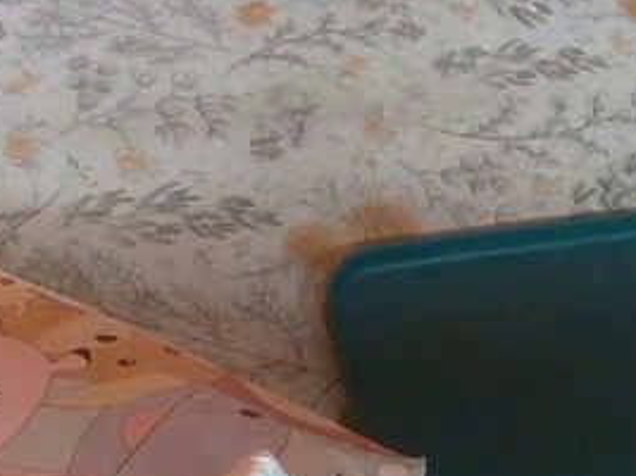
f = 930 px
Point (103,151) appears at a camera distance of 481 millimetres.
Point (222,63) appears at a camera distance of 529 millimetres.
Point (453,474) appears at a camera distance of 411 millimetres.
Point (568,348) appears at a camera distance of 458 millimetres.
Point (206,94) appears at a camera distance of 514 millimetres.
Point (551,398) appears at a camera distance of 441 millimetres.
